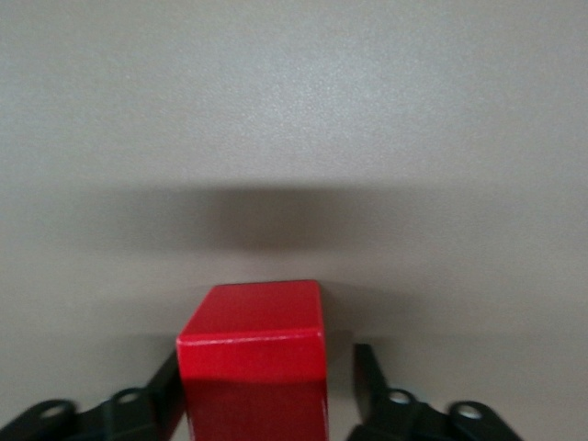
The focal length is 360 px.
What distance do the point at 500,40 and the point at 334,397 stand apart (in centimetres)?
17.1

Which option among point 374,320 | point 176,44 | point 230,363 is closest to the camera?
point 230,363

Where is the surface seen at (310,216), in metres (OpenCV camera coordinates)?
(0.006, -0.004, 0.154)

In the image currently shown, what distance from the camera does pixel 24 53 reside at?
0.14m

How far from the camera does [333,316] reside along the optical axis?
162 millimetres

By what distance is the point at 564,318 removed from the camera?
6.38 inches

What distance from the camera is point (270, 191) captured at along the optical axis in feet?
0.50

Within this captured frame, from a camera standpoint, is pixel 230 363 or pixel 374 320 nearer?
pixel 230 363

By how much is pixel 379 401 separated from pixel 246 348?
0.04m

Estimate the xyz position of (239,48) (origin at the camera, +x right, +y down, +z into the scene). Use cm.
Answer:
(-2.3, -7.1, 14.2)

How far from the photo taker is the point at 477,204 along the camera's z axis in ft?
0.50

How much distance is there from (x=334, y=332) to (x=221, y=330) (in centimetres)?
6.6

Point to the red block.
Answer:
(254, 354)

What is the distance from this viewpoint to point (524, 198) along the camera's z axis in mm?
152

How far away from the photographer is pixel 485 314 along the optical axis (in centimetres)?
16.2

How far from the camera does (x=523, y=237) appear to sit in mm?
155

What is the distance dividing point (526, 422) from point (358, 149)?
0.15m

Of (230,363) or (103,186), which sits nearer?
(230,363)
